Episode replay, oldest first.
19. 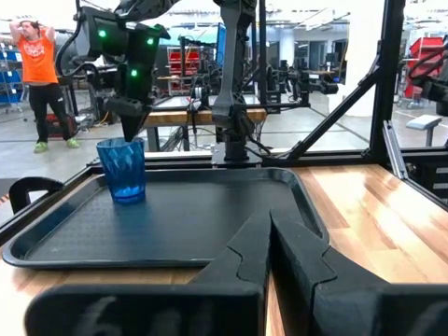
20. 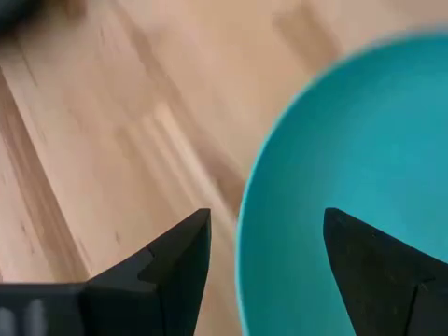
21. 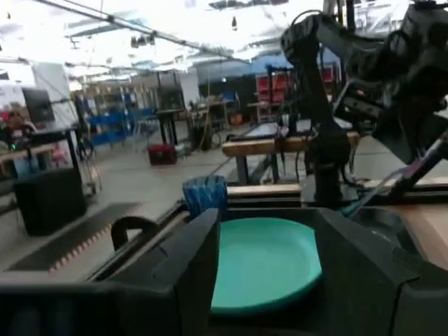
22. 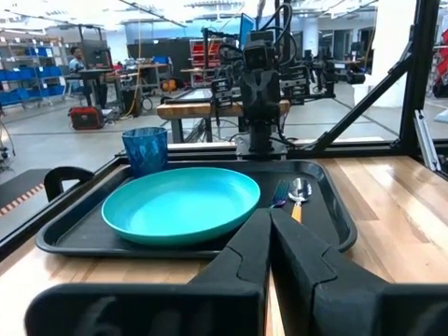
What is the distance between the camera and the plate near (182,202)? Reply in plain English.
The plate near (182,202) sits about 55.5 cm away.
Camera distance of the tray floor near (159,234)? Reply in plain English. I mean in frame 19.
Close to 49.4 cm.
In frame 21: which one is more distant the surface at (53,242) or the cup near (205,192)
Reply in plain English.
the surface at (53,242)
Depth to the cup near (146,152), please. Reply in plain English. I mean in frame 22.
59.5 cm.
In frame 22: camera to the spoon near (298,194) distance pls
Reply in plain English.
55.8 cm, roughly.
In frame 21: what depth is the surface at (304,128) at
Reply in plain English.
182.9 cm.
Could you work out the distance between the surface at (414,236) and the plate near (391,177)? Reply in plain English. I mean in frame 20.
Best guess: 3.7 cm.
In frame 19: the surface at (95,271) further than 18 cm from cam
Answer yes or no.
yes
